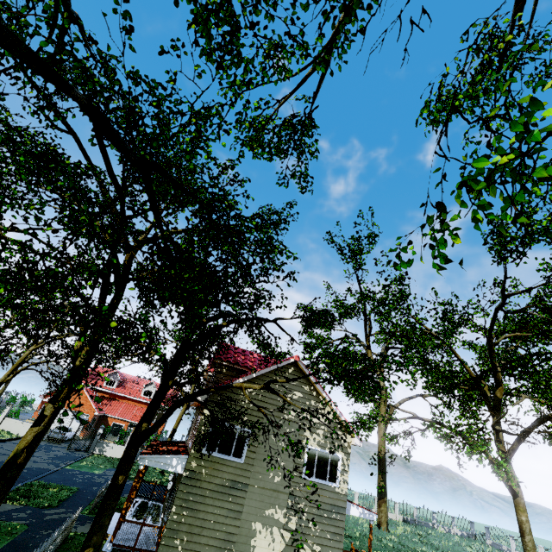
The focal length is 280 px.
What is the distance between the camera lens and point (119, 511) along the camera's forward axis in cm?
1557

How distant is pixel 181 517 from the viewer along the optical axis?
11.4m

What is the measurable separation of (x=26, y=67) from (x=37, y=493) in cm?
2055

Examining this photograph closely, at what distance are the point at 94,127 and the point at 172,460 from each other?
13.0 meters

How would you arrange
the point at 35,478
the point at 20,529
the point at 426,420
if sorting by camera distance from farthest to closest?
the point at 426,420
the point at 35,478
the point at 20,529

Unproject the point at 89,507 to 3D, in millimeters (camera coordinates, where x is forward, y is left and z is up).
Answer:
(15289, 10344, -12828)

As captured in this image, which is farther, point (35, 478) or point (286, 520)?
point (35, 478)

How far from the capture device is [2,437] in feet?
84.3

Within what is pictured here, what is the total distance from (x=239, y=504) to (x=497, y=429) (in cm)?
1790

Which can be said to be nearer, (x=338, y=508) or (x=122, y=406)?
(x=338, y=508)

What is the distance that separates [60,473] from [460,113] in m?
30.1

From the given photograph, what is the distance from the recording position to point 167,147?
14188 mm

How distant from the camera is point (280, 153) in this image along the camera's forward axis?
876 inches

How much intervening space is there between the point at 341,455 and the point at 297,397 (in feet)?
11.9

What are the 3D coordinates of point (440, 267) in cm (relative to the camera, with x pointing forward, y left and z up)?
(616, -367, 18)

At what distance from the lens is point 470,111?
39.3 ft

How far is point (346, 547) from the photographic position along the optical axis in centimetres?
2034

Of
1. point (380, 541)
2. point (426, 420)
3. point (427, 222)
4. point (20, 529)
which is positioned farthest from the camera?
point (380, 541)

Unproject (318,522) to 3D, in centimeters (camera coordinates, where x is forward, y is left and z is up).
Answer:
(1280, -198, -1142)

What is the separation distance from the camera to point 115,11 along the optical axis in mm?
6090

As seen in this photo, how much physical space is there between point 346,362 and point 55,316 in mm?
17678

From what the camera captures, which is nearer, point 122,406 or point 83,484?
point 83,484

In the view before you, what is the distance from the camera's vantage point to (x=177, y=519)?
1134cm
